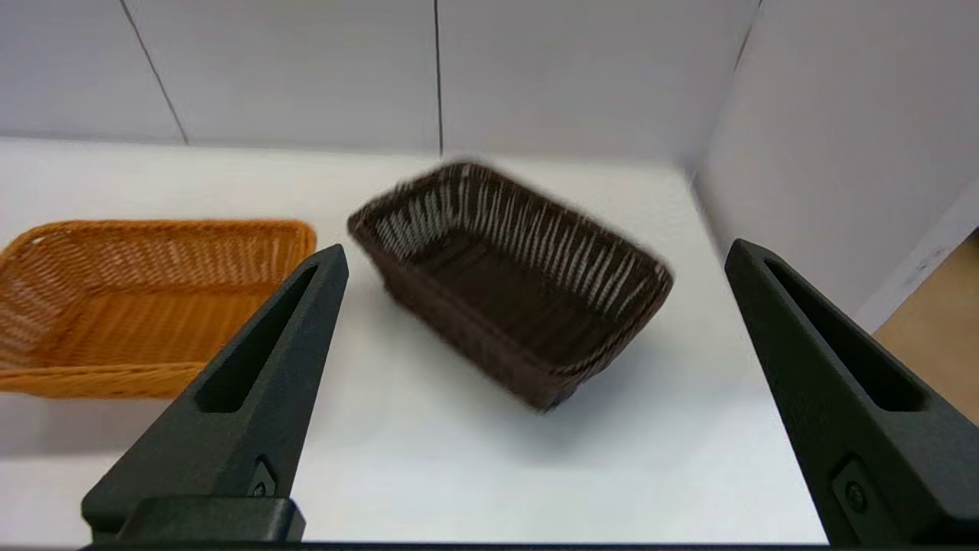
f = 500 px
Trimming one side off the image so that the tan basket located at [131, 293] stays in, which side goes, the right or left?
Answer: right
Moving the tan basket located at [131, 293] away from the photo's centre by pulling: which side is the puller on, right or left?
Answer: left
